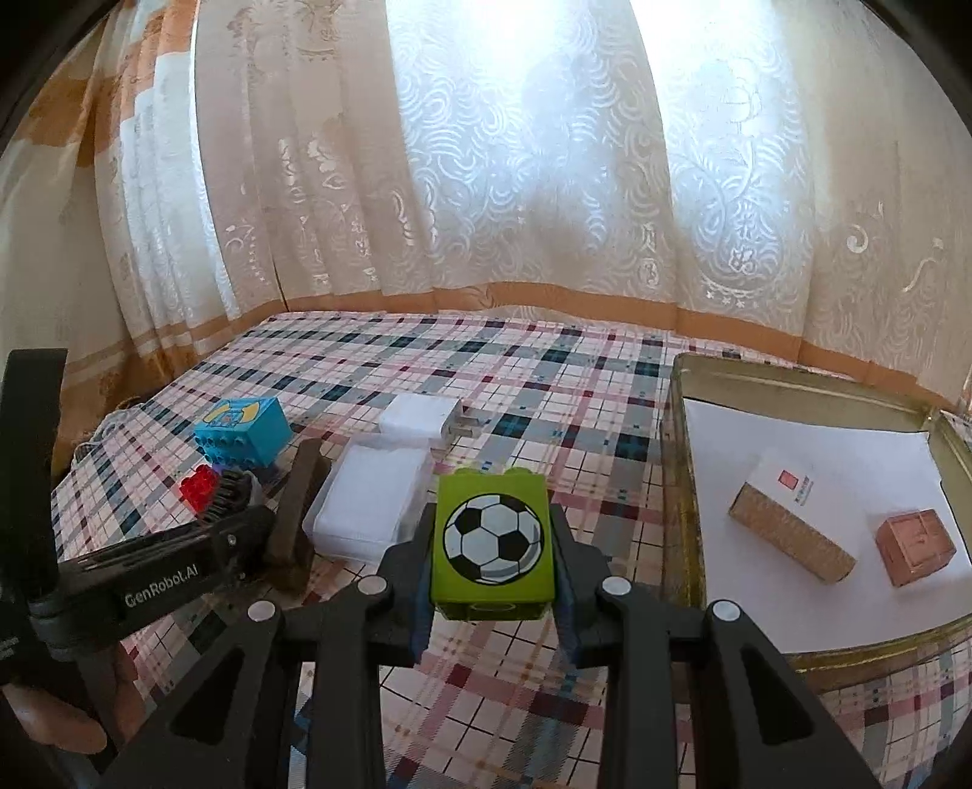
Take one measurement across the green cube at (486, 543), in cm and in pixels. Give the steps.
Actual size ≈ 3.1 cm
Endpoints: (433, 544), (551, 543)
Size in pixels = sqrt((551 - 433)^2 + (544 - 543)^2) = 118 px
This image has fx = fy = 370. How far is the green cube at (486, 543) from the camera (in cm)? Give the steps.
Depth = focal length * actual size / size in pixels = 370 * 3.1 / 118 = 9.7 cm
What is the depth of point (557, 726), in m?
0.103
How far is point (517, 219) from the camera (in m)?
0.372
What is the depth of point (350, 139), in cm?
33.6
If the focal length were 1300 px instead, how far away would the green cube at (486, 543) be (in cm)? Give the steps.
Depth = focal length * actual size / size in pixels = 1300 * 3.1 / 118 = 34.2 cm
